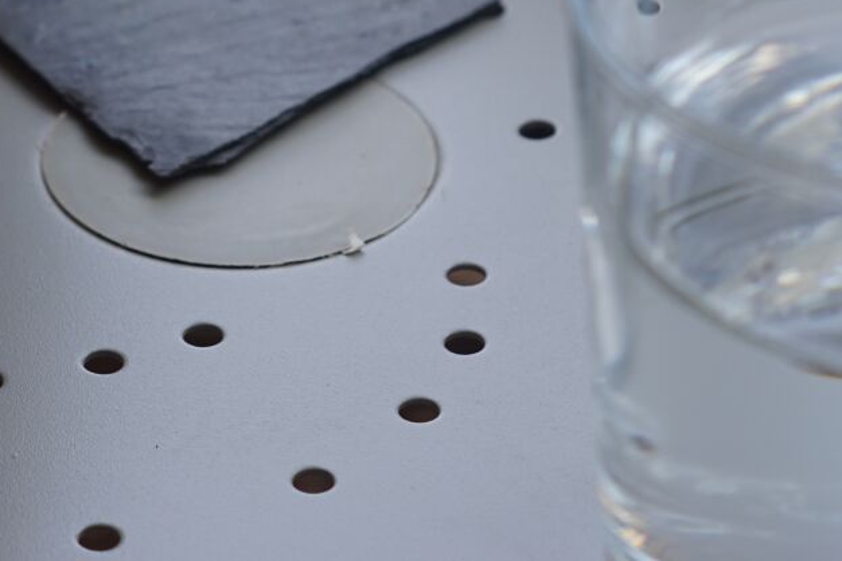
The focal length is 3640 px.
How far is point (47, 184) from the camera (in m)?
0.517
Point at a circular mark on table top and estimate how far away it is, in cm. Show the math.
Pixel: (256, 190)
Edges: (58, 202), (432, 168)
Size in the image = √((432 − 58)² + (202 − 168)²) = 376 px
True size ≈ 5.3 cm
Depth = focal length × true size ÷ size in the image = 3640 × 5.3 ÷ 376 = 51.3 cm
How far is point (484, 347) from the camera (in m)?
0.483
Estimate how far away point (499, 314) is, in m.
0.488
